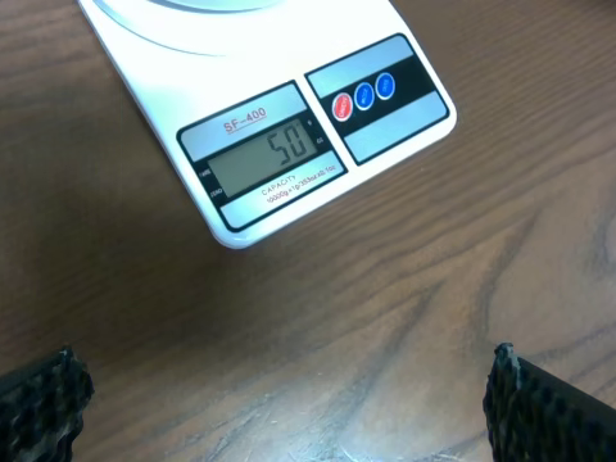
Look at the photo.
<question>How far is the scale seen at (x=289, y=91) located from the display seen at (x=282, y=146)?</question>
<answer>~1 inch</answer>
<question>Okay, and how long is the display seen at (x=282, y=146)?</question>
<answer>~2 inches</answer>
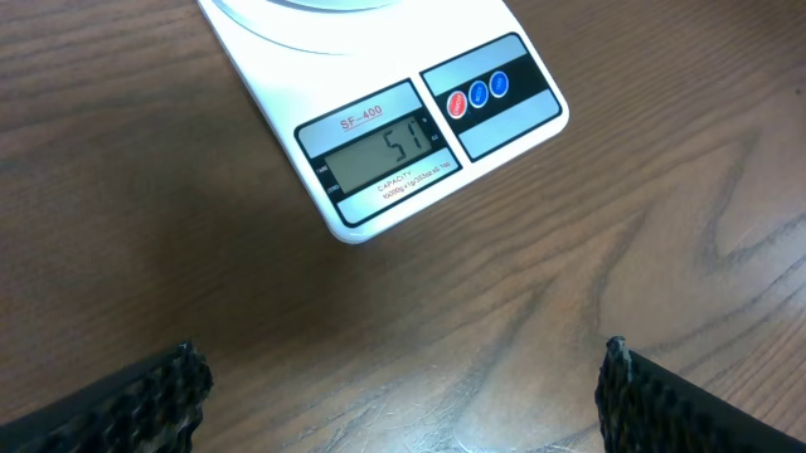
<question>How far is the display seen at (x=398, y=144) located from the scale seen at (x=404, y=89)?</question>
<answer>~1 inch</answer>
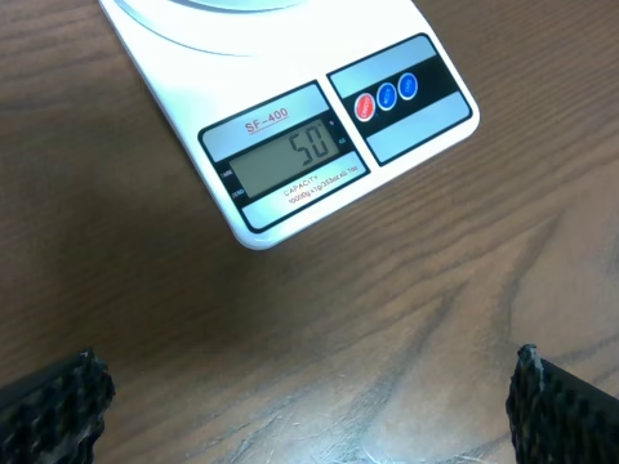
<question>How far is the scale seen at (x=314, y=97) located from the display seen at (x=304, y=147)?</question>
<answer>~1 inch</answer>
